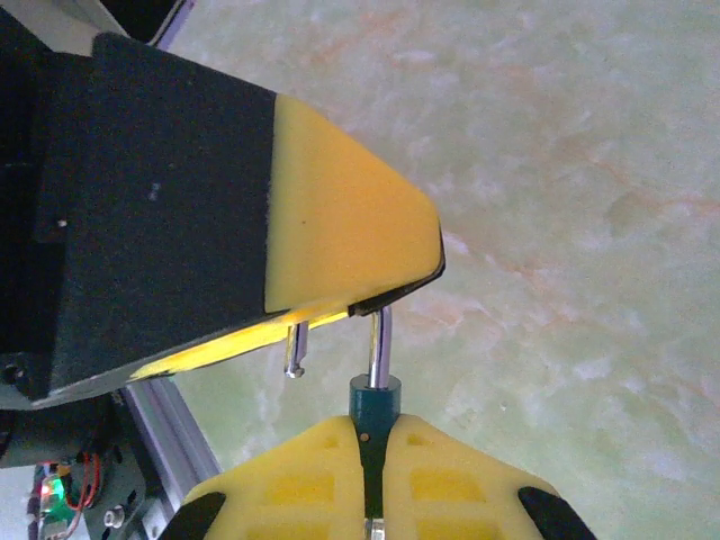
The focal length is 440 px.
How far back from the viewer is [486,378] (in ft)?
0.638

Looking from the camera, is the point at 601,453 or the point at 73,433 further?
the point at 73,433

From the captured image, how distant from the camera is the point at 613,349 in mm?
171

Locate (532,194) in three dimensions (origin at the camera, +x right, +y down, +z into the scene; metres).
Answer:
(0.079, -0.036, 0.203)

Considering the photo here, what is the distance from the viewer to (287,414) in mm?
249

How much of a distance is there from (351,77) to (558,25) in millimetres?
127

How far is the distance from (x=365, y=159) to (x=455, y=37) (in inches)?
8.39

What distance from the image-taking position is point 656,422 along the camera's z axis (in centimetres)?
15.8

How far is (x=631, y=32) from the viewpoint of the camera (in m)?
0.196

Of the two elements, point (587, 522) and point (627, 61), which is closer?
point (587, 522)

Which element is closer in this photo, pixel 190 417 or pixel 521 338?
pixel 521 338

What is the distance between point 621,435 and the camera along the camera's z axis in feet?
0.533

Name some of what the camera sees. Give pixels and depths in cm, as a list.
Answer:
- padlock [374,396]: 8.6 cm
- tabletop [564,169]: 19.8 cm

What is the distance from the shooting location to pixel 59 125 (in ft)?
0.245

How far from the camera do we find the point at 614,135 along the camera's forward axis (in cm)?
19.0

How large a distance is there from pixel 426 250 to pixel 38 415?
330 millimetres

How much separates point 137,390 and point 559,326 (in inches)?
11.79

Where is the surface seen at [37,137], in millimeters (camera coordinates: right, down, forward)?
(-56, -23, 75)
